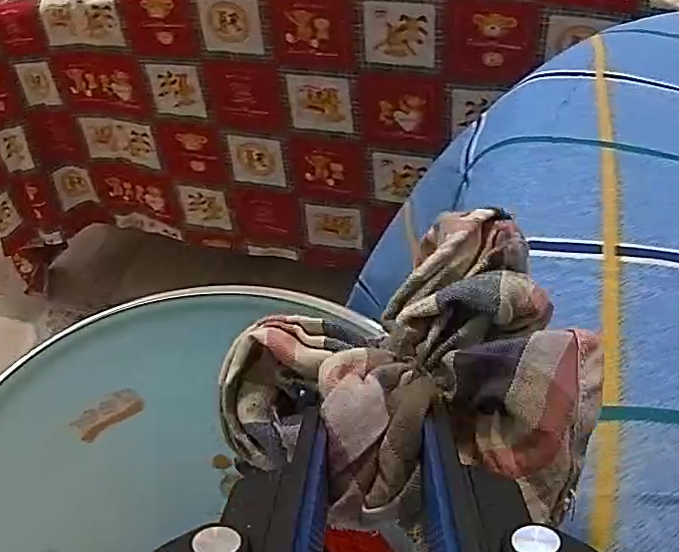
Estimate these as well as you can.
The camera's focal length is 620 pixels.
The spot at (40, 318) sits 111.0 centimetres from the camera.
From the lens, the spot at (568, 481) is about 11.7 centimetres away.
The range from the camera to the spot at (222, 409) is 13.3 centimetres.
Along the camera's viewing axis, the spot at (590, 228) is 23.7 centimetres out.
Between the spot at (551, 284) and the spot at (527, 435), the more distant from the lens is the spot at (551, 284).
